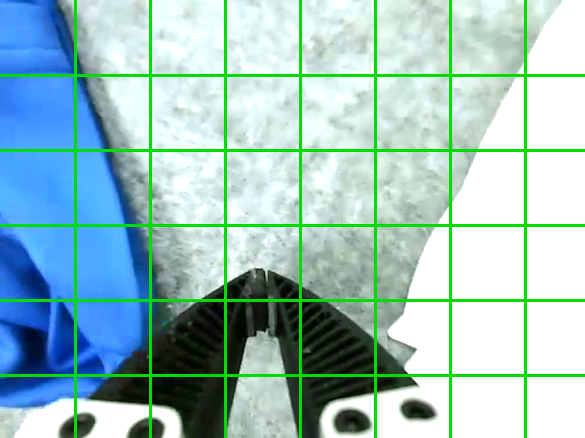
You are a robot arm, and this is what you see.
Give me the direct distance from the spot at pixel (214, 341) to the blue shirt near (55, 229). The distance of the spot at pixel (214, 341) from the blue shirt near (55, 229) is about 7.0 centimetres.
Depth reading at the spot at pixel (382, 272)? The estimated depth of the spot at pixel (382, 272) from the camera is 14.2 centimetres.
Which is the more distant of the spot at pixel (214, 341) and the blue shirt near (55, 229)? Of the spot at pixel (214, 341) and the blue shirt near (55, 229), the more remote from the camera is the blue shirt near (55, 229).
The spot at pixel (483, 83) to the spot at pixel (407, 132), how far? A string stretched from the spot at pixel (483, 83) to the spot at pixel (407, 132) would measure 2.8 centimetres.
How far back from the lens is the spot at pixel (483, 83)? The distance from the camera to the spot at pixel (483, 83) is 13.3 centimetres.
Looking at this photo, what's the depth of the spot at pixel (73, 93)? The spot at pixel (73, 93) sits 13.1 centimetres from the camera.
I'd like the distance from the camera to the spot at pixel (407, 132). In camera coordinates, the spot at pixel (407, 132) has a depth of 13.5 centimetres.
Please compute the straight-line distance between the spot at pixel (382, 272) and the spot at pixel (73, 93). Going straight from the spot at pixel (382, 272) to the spot at pixel (73, 93) covers 11.6 centimetres.
